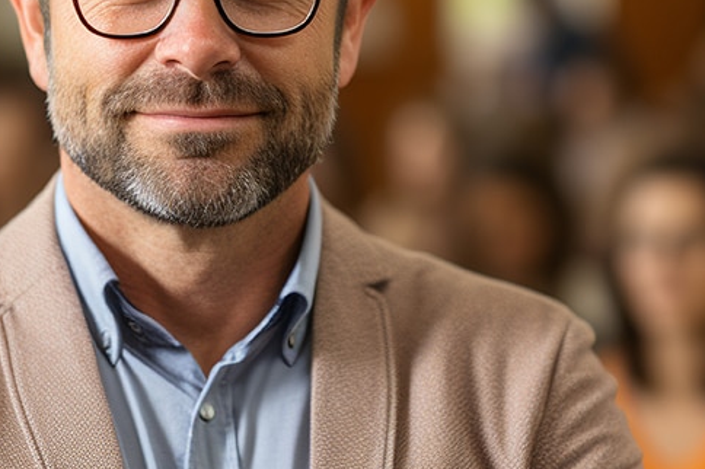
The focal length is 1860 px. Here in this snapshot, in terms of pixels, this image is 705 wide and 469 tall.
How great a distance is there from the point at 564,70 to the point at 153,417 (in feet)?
34.5

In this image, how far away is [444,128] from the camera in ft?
19.3

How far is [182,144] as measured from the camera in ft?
4.42

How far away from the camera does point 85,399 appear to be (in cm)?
140

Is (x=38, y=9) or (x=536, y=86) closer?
(x=38, y=9)

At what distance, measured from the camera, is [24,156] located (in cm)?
496

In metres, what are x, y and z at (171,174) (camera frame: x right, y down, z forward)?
(-0.13, -0.04, 1.36)

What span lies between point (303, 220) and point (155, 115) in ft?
0.72

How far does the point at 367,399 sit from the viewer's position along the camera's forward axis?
145 centimetres

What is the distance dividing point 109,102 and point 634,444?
53 centimetres

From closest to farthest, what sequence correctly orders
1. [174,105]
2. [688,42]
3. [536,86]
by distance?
1. [174,105]
2. [536,86]
3. [688,42]

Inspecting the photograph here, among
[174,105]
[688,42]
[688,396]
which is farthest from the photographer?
[688,42]

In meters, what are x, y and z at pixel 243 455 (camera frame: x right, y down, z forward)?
(-0.08, 0.17, 1.45)

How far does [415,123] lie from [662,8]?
8002 millimetres

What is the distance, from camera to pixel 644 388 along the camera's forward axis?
2.99m

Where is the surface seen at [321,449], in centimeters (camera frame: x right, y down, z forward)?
(-2, 16, 143)

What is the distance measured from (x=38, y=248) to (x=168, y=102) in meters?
0.20

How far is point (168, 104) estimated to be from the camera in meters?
1.34

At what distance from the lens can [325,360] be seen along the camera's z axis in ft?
4.81

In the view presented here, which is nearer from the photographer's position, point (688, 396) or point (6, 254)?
point (6, 254)

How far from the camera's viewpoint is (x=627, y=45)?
1375 centimetres

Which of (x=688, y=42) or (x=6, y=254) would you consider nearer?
(x=6, y=254)

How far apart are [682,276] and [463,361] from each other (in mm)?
1532
